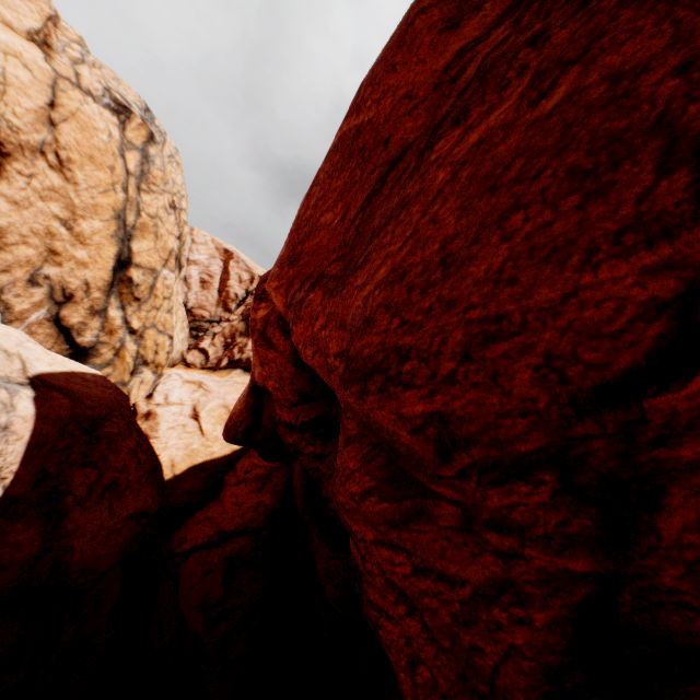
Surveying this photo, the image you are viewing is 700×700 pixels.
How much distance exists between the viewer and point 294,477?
19.4m

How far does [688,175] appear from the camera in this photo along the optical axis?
204 centimetres

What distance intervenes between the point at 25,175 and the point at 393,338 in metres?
18.0

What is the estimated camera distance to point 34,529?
4.89 meters

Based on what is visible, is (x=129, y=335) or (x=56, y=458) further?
(x=129, y=335)

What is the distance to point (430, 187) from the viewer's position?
11.3 feet

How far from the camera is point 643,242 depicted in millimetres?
2113

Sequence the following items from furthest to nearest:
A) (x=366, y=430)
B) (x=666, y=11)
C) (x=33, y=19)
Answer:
(x=33, y=19) > (x=366, y=430) > (x=666, y=11)

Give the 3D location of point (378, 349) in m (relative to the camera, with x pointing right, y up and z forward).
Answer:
(0.27, 0.01, 3.30)

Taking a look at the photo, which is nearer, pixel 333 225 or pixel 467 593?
pixel 467 593

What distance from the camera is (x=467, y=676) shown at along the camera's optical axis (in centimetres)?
321

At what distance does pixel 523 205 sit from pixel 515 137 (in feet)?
2.50

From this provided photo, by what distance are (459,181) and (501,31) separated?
1867 mm

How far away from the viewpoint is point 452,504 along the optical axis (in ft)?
10.4

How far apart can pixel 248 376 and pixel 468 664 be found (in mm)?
23936

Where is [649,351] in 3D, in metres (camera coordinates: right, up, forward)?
(1.74, -0.01, 2.03)

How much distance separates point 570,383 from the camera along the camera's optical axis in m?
2.29

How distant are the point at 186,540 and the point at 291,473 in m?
6.00

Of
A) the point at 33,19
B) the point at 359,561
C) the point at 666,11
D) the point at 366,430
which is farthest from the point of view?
the point at 33,19

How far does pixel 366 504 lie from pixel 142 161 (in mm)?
22726

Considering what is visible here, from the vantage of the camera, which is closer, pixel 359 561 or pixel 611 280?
pixel 611 280

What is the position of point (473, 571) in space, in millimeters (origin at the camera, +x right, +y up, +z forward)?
(1110, -1999, 3158)

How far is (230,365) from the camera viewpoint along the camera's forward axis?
2589 cm
